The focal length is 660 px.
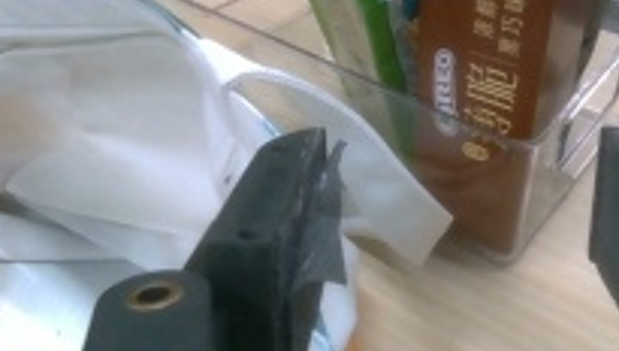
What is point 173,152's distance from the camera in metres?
0.34

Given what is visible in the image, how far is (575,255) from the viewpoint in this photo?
0.31 meters

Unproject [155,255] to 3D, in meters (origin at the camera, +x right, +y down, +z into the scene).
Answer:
(-0.069, 0.036, 0.315)

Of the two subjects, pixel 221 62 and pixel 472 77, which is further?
pixel 472 77

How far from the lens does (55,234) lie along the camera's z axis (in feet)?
1.11

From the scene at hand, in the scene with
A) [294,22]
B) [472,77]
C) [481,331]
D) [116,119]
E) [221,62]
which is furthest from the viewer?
[294,22]

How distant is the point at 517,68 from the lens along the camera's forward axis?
239 mm

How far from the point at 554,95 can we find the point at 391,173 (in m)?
0.09

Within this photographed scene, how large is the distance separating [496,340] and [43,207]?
220 mm

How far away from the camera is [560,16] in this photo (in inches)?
8.87

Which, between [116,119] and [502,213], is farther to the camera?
[116,119]

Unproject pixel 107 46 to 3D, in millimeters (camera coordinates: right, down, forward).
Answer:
(-83, -54, 285)

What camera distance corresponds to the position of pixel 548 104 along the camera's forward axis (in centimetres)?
25.7

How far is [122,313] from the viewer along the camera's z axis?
0.221ft

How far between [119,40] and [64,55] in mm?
43

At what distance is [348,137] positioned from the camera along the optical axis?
0.687ft

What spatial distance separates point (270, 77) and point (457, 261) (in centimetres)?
16.6

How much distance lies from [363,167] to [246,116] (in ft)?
0.15

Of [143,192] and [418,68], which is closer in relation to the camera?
[418,68]

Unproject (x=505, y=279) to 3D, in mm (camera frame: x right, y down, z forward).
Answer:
(93, 49, 305)

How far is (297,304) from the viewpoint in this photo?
7.8cm

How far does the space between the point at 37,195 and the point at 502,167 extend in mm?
220

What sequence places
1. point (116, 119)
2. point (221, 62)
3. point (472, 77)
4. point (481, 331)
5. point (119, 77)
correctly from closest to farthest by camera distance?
point (221, 62), point (472, 77), point (481, 331), point (119, 77), point (116, 119)
